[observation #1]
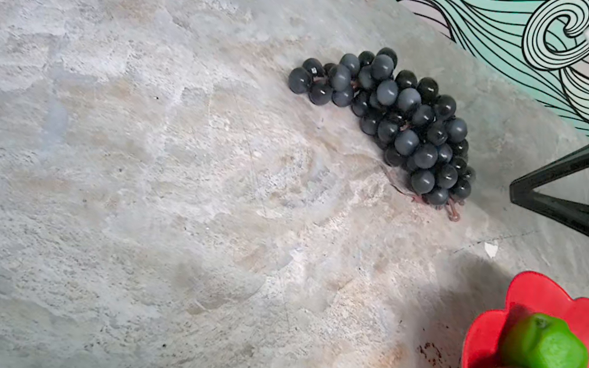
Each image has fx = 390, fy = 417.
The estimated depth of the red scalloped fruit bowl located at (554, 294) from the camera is 27.1 centimetres.
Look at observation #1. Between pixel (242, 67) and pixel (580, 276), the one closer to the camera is pixel (242, 67).
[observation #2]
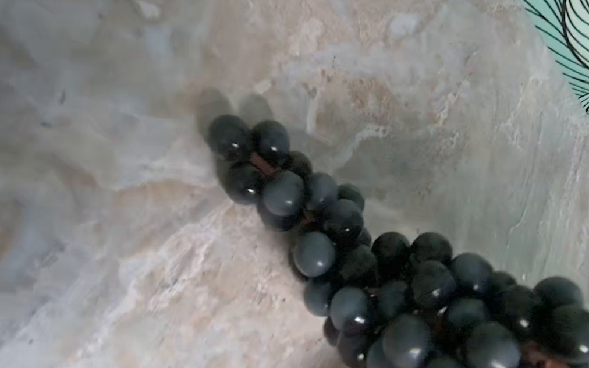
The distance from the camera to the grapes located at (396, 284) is 15.4 centimetres.
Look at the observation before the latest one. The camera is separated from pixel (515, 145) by 47.4 centimetres.
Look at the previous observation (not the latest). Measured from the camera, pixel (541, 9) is 52.8 centimetres away.
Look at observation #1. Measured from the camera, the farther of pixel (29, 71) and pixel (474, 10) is pixel (474, 10).
